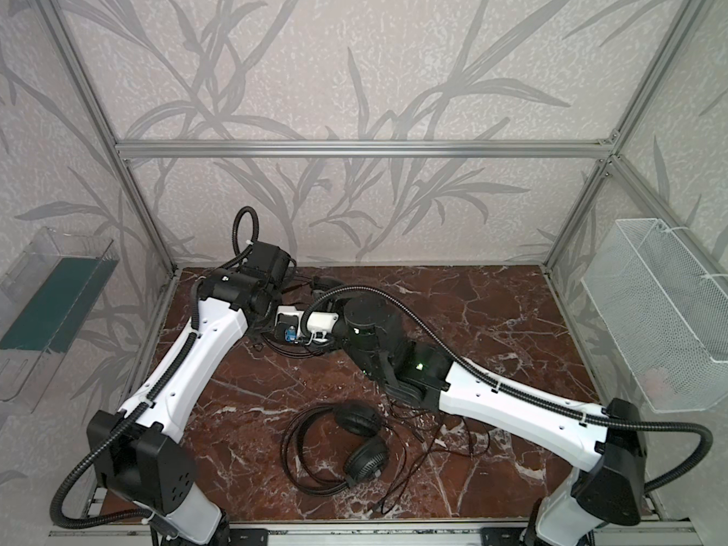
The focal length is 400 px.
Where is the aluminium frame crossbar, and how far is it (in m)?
(127, 151), 0.956 m
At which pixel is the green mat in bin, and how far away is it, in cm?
(70, 291), 67.8 cm
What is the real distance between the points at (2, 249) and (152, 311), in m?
0.527
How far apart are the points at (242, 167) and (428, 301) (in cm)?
62.3
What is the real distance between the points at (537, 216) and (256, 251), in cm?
89.1
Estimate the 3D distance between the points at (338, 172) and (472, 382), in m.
0.714
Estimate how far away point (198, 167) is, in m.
1.020
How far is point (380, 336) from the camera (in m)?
0.510
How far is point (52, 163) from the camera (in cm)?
78.7
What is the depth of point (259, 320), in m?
0.622
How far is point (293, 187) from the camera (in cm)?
106.9
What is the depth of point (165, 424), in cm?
43.5
